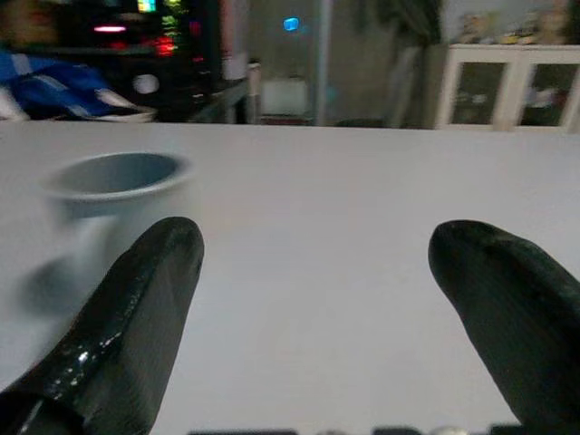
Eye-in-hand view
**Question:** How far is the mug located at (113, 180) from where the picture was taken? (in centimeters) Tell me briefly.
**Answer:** Its depth is about 24.2 centimetres.

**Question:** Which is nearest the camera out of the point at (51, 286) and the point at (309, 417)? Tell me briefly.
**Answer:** The point at (309, 417), it seems.

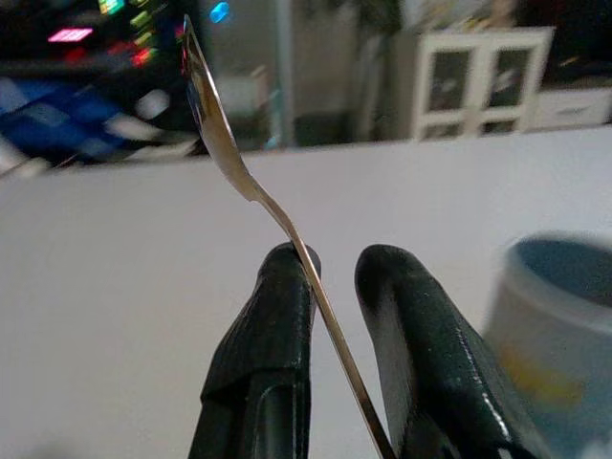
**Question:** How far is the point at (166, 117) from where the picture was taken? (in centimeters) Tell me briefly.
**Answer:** Its depth is about 86.0 centimetres.

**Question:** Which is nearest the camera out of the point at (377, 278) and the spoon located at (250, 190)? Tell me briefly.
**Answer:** The point at (377, 278), it seems.

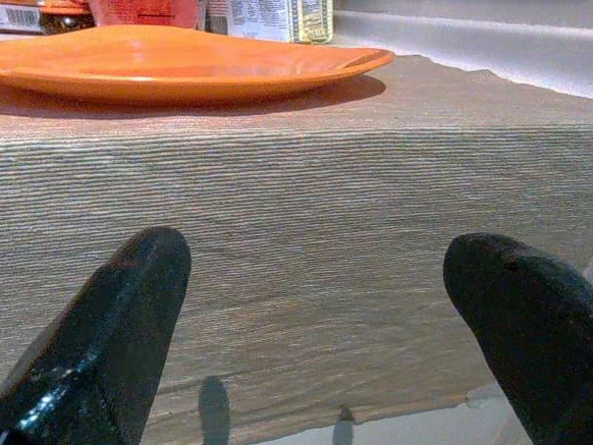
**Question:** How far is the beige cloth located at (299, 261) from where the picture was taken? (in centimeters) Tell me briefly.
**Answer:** Its depth is about 18.6 centimetres.

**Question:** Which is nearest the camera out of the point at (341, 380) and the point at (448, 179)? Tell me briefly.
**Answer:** The point at (448, 179), it seems.

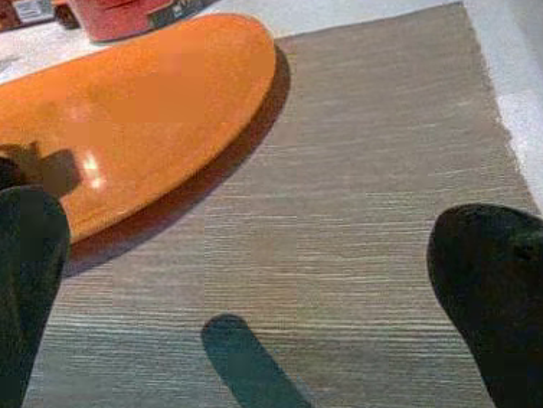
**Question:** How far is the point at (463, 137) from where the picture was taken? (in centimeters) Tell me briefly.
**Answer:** Its depth is about 20.0 centimetres.

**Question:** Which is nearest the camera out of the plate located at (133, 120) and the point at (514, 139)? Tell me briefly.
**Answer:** The point at (514, 139), it seems.

